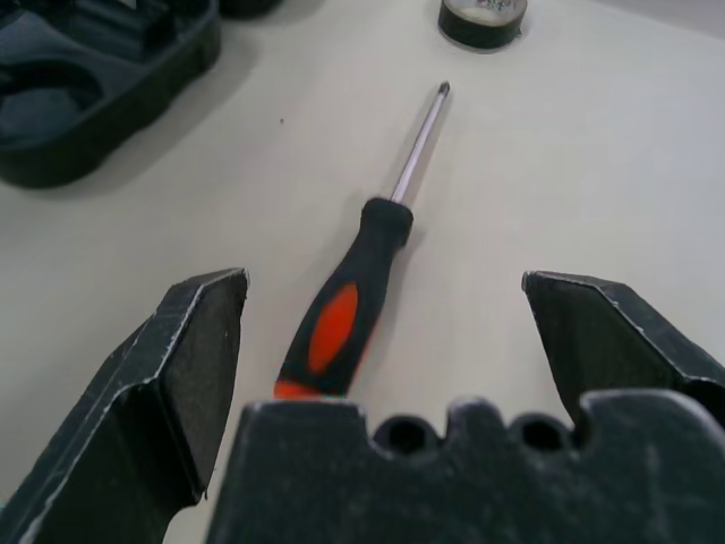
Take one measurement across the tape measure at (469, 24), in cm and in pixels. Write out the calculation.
Physical size ≈ 4.8 cm
Edges: (438, 24), (520, 24)
Apparent size = 520 − 438 = 82 px
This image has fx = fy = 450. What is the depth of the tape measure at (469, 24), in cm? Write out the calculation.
Depth = focal length × physical size / apparent size = 450 × 4.8 / 82 = 26.3 cm
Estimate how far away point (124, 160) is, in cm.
20.4
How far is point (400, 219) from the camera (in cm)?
17.7
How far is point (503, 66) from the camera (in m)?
0.259
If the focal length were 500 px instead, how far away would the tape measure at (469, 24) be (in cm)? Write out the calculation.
Depth = focal length × physical size / apparent size = 500 × 4.8 / 82 = 29.3 cm
